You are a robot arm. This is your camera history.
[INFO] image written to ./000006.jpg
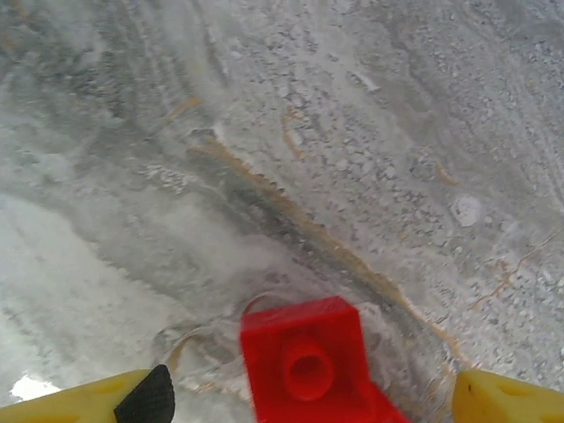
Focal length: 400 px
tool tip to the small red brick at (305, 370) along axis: 1.5 cm
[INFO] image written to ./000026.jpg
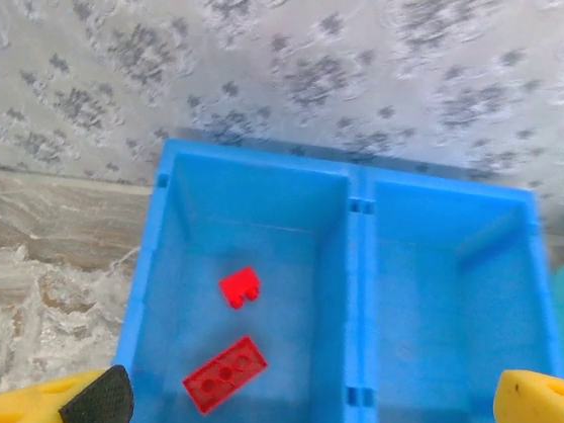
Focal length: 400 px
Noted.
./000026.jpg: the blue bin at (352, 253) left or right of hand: Right
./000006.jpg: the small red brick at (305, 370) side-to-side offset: 0.1 cm left
